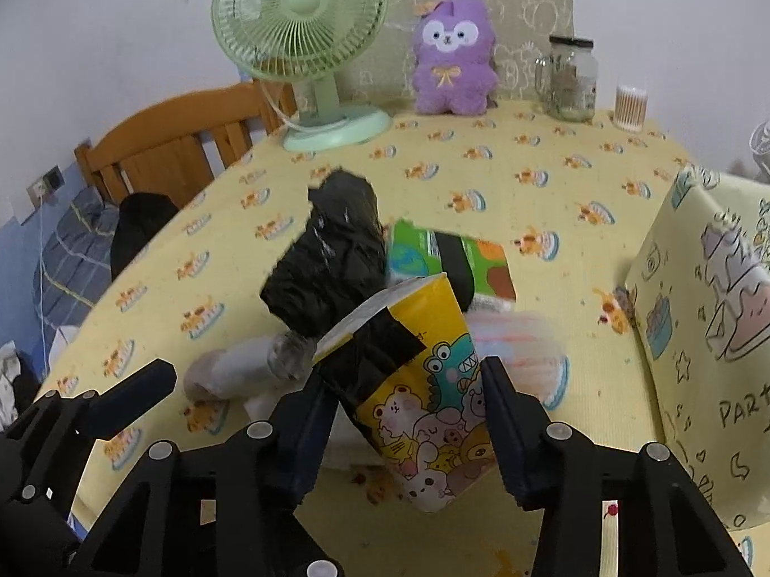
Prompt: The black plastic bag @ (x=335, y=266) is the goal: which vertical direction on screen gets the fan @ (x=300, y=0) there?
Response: Down

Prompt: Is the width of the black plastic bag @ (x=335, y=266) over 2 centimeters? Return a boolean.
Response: True

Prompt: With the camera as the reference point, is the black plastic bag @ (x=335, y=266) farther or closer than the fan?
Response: Closer

